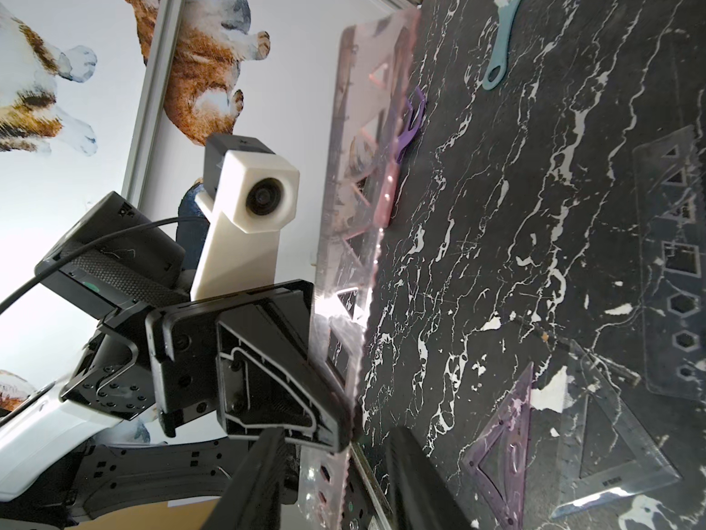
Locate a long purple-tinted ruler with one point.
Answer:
(362,179)

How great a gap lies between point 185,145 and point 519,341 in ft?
2.016

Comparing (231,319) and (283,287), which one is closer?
(231,319)

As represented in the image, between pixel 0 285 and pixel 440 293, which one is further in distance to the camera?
pixel 0 285

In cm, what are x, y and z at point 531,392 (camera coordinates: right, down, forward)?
(14.6, 9.8, 26.1)

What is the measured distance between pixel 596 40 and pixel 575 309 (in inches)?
8.80

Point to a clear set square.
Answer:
(613,444)

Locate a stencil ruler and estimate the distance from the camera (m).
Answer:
(674,273), 0.203 m

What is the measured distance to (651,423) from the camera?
0.643 feet

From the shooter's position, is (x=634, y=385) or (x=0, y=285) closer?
(x=634, y=385)

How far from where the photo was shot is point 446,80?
471mm

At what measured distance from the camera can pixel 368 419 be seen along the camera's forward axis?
445 millimetres

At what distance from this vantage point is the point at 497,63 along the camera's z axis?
1.252 feet

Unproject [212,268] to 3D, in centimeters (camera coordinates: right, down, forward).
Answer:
(-8.2, 0.2, 17.3)

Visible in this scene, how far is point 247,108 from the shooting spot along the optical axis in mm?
593

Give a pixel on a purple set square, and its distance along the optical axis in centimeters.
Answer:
(503, 440), 27.0 centimeters

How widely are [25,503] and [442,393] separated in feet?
1.440

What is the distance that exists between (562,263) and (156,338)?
30.0 centimetres

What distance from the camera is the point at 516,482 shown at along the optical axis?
0.832 ft

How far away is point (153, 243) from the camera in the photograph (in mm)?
208

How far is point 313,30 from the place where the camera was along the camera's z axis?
610mm
